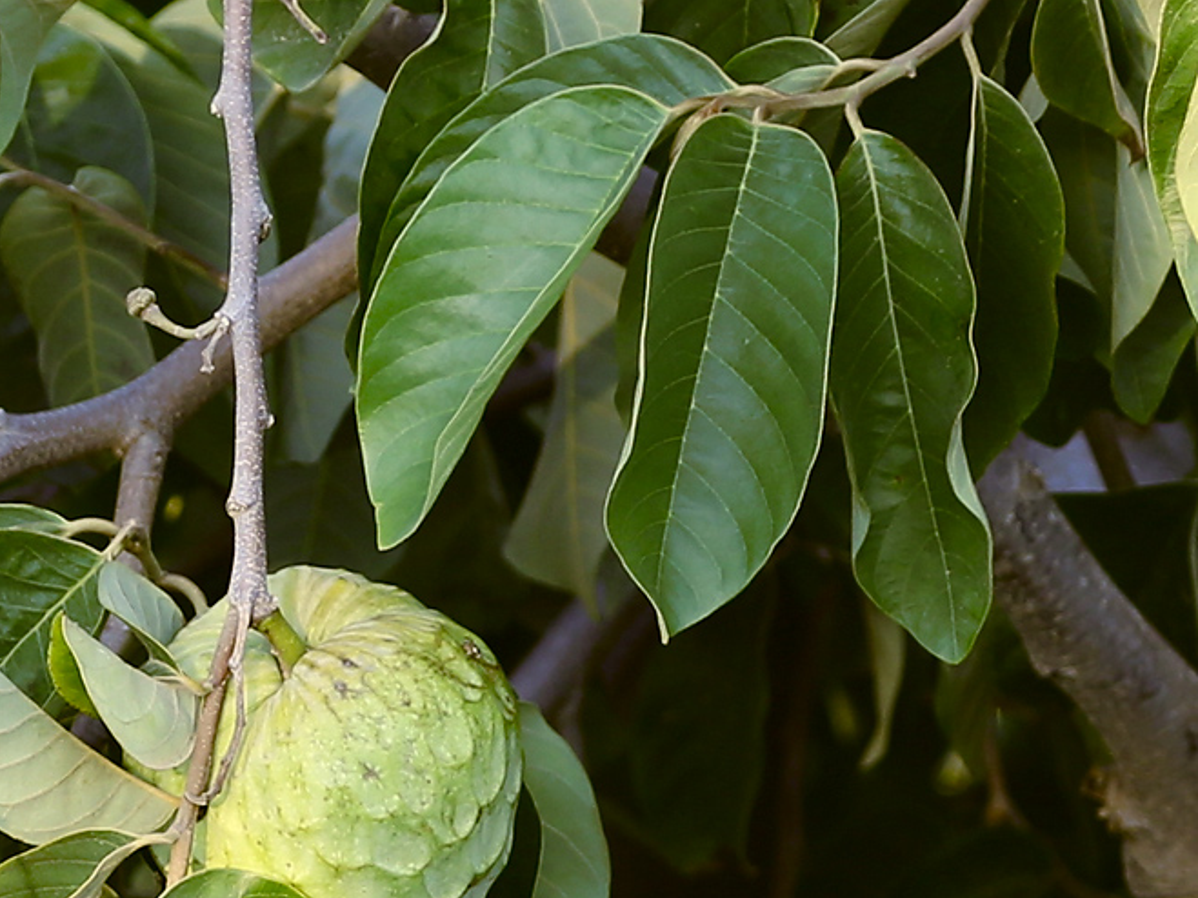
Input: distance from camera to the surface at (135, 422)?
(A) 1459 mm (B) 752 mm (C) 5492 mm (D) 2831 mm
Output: B
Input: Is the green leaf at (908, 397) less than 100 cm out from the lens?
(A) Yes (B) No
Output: A
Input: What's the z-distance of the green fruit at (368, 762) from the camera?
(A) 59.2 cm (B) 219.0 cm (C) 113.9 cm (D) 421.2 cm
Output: A
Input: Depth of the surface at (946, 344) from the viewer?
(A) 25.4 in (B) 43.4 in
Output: A
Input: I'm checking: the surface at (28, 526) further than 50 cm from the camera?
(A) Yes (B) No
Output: A
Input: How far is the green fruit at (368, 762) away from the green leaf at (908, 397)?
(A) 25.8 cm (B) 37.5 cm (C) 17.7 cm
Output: C
